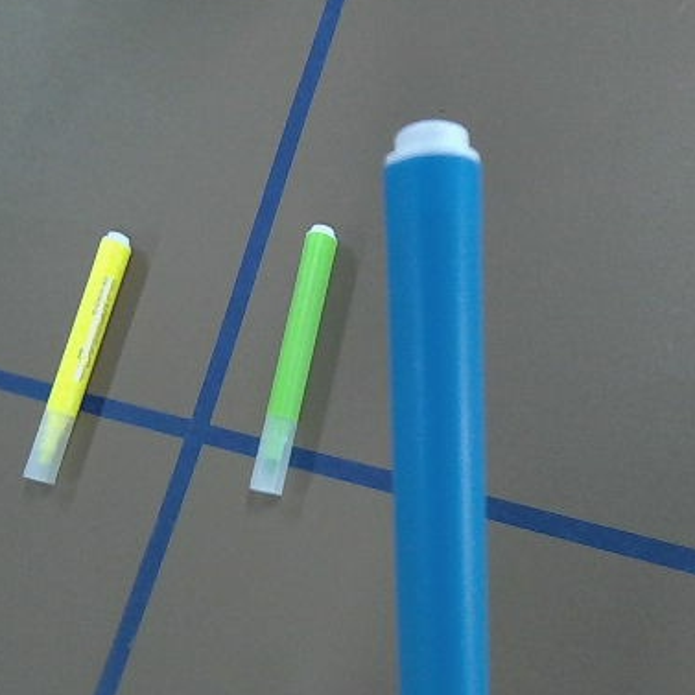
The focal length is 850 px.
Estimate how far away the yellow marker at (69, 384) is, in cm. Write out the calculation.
Real size ≈ 13.0 cm
Edges: (38, 479), (120, 233)
Size in pixels = √((120 - 38)² + (479 - 233)²) = 259 px
Distance from the camera = focal length × real size / size in pixels = 850 × 13.0 / 259 = 42.7 cm
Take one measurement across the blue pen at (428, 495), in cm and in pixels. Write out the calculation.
Real size ≈ 1.4 cm
Edges: (394, 496), (483, 495)
Size in pixels = √((483 - 394)² + (496 - 495)²) = 89 px
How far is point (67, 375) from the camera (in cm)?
41.8
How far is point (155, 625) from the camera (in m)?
0.392
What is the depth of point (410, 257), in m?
0.121
